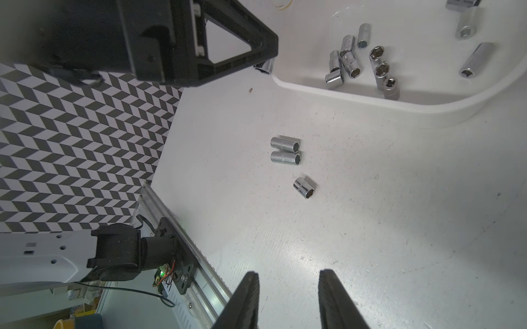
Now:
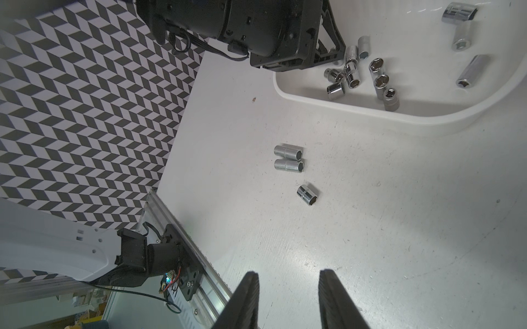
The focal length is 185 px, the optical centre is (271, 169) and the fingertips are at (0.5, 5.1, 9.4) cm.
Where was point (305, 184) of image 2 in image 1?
[301, 176]
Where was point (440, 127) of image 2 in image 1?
[442, 116]
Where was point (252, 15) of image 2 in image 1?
out of view
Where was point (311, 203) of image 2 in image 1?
[308, 196]
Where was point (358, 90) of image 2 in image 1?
[357, 80]
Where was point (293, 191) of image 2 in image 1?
[290, 184]
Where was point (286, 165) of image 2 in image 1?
[283, 157]
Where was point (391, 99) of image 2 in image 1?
[391, 89]
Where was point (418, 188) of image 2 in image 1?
[417, 181]
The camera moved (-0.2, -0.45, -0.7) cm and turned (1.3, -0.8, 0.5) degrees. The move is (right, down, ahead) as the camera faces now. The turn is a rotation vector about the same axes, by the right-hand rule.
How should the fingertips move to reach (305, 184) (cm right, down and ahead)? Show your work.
In image 1: (301, 176)
Lens distortion: small
With the camera's turn undone = (301, 176) rotated by (-1.3, 0.8, -0.5) degrees = (304, 180)
Parallax in y = 180 - 184 = -4 px, too small to triangulate
Depth ~ 26.1 cm
Right of the camera ~ 4.8 cm
Down from the camera ~ 1.9 cm
From the fingertips = (right, down, depth) - fingertips = (4.8, 1.9, 26.1) - (0.5, 5.1, 9.4) = (4.3, -3.2, 16.7) cm
Would closing now pinch that exact spot? no
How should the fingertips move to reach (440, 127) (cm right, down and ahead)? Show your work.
In image 1: (442, 116)
Lens distortion: small
With the camera's turn undone = (442, 116) rotated by (-1.3, 0.8, -0.5) degrees = (445, 118)
Parallax in y = 118 - 127 = -9 px, too small to triangulate
Depth ~ 14.6 cm
Right of the camera = (x - centre x) * depth / focal length = (440 - 271) * 14.6 / 185 = 13.3 cm
Down from the camera = (y - centre y) * depth / focal length = (127 - 169) * 14.6 / 185 = -3.3 cm
From the fingertips = (right, down, depth) - fingertips = (13.3, -3.3, 14.6) - (0.5, 5.1, 9.4) = (12.8, -8.4, 5.2) cm
Would closing now pinch that exact spot? no
